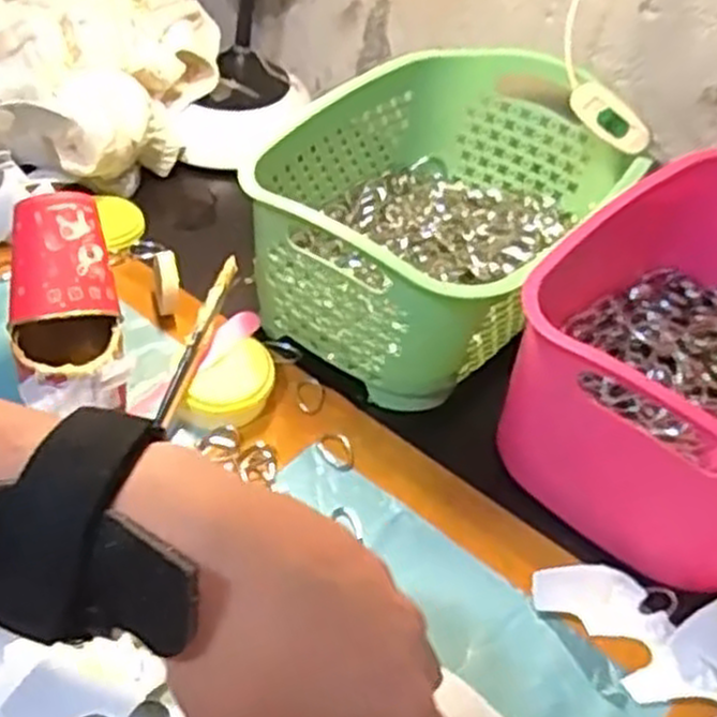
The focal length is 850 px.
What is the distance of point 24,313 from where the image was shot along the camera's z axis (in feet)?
1.532

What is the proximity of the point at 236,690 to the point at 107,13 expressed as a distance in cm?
60.6

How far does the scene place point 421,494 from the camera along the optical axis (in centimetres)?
53.4

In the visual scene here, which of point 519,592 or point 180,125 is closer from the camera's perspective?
point 519,592

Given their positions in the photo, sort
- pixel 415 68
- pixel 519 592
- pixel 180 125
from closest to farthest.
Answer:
pixel 519 592 → pixel 415 68 → pixel 180 125

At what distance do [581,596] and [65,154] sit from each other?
1.594 ft

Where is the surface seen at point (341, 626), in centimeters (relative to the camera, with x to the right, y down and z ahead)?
(-0.7, 7.4, 23.2)

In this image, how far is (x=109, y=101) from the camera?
64.5 cm

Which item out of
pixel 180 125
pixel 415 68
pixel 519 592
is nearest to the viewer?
pixel 519 592

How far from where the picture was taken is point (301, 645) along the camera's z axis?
0.726 ft

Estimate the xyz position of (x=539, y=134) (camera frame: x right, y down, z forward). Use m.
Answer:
(0.122, -0.162, 0.679)

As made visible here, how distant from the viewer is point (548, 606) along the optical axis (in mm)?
487

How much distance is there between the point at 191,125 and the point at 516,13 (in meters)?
0.270

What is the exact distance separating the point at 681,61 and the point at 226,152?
34.9 centimetres

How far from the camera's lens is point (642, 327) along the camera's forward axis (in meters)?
0.618

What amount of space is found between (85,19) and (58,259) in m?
0.270

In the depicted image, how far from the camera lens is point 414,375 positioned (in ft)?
1.818

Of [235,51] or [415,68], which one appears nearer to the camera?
[415,68]

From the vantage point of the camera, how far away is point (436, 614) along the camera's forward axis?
1.560 ft

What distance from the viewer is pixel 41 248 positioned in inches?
18.69

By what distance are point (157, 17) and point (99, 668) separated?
23.22 inches

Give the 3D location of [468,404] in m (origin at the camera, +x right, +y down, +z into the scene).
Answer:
(0.066, 0.033, 0.599)
